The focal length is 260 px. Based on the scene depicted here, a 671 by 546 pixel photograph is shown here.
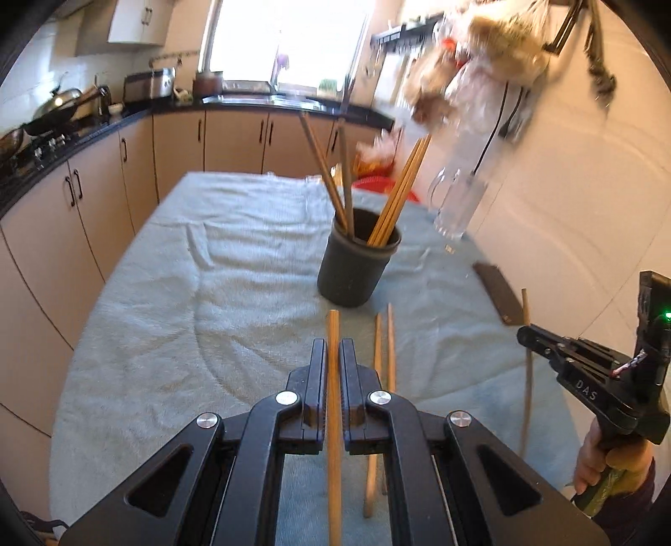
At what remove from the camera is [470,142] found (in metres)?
0.704

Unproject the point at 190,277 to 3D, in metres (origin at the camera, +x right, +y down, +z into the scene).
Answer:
(-0.183, -0.002, 0.294)

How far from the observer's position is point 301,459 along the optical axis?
0.597 feet

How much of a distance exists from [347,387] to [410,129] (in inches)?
52.99

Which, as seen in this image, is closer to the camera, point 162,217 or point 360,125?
point 162,217

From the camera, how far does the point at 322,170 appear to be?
254 millimetres

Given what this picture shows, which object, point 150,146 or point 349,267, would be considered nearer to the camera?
point 349,267

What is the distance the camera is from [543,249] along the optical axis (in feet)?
1.525

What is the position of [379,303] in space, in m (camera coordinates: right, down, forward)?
(0.062, 0.033, 0.346)

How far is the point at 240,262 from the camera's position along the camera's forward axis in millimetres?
337

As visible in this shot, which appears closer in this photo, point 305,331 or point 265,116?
point 305,331

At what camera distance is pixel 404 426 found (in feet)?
0.210

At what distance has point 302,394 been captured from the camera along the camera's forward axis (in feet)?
0.271

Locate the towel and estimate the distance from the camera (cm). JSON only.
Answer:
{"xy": [168, 336], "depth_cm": 23.0}

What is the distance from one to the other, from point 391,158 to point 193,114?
1.142 m

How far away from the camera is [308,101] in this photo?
1.409 meters

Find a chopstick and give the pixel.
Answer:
(334, 336)

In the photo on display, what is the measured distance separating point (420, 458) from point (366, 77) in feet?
6.699

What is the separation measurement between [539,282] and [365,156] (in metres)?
1.043
